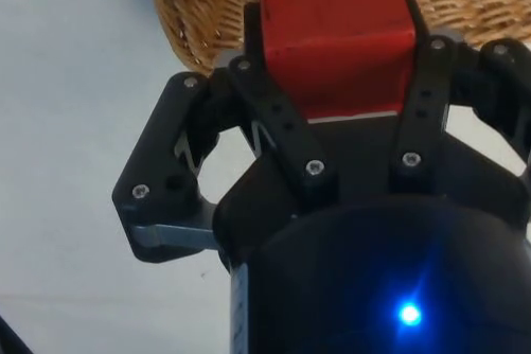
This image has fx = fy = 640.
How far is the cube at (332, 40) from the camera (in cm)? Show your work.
Actual size ~ 4.2 cm
Edges: (264, 48), (416, 31)
Size in pixels = sqrt((416 - 264)**2 + (48 - 31)**2) = 153 px
Depth = focal length * actual size / size in pixels = 640 * 4.2 / 153 = 17.6 cm
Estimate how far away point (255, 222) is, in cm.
13.5
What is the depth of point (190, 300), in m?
0.680
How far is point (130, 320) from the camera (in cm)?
70.4
